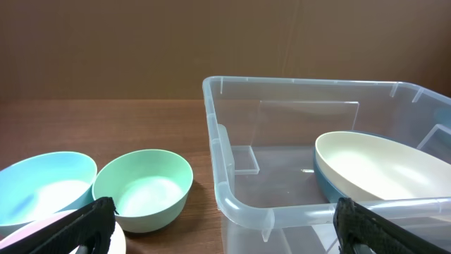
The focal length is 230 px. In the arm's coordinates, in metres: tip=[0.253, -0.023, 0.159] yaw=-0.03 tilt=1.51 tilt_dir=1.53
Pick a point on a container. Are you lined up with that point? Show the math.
Container: at (270, 113)
Spot straight below the gripper: below the image
Gap right in the image ≈ 0.084 m
Gap up in the image ≈ 0.294 m
Image right, in the arm's axes = (cos(yaw), sin(yaw)) = (cos(-0.03), sin(-0.03)) = (1.000, -0.030)
Image up, in the arm's axes = (-sin(yaw), cos(yaw)) = (0.030, 1.000)
Move = gap right · image right + gap up · image up = 0.084 · (1.000, -0.030) + 0.294 · (0.030, 1.000) = (0.093, 0.291) m
Target = tip + move = (0.253, -0.023) + (0.093, 0.291) = (0.346, 0.268) m
Distance to move = √(0.093² + 0.291²) = 0.305 m
Lined up (within 0.02 m)? 0.305 ≥ 0.02, so no
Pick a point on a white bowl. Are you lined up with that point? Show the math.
White bowl: at (378, 169)
Spot straight below the gripper: below the image
Gap right in the image ≈ 0.252 m
Gap up in the image ≈ 0.214 m
Image right, in the arm's axes = (cos(yaw), sin(yaw)) = (cos(-0.03), sin(-0.03)) = (1.000, -0.030)
Image up, in the arm's axes = (-sin(yaw), cos(yaw)) = (0.030, 1.000)
Move = gap right · image right + gap up · image up = 0.252 · (1.000, -0.030) + 0.214 · (0.030, 1.000) = (0.258, 0.206) m
Target = tip + move = (0.253, -0.023) + (0.258, 0.206) = (0.511, 0.183) m
Distance to move = √(0.258² + 0.206²) = 0.330 m
Lined up (within 0.02 m)? 0.330 ≥ 0.02, so no
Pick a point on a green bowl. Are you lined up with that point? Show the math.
Green bowl: at (144, 179)
Spot straight below the gripper: below the image
Gap right in the image ≈ -0.109 m
Gap up in the image ≈ 0.191 m
Image right, in the arm's axes = (cos(yaw), sin(yaw)) = (cos(-0.03), sin(-0.03)) = (1.000, -0.030)
Image up, in the arm's axes = (-sin(yaw), cos(yaw)) = (0.030, 1.000)
Move = gap right · image right + gap up · image up = -0.109 · (1.000, -0.030) + 0.191 · (0.030, 1.000) = (-0.103, 0.194) m
Target = tip + move = (0.253, -0.023) + (-0.103, 0.194) = (0.150, 0.171) m
Distance to move = √((-0.103)² + 0.194²) = 0.220 m
Lined up (within 0.02 m)? 0.220 ≥ 0.02, so no
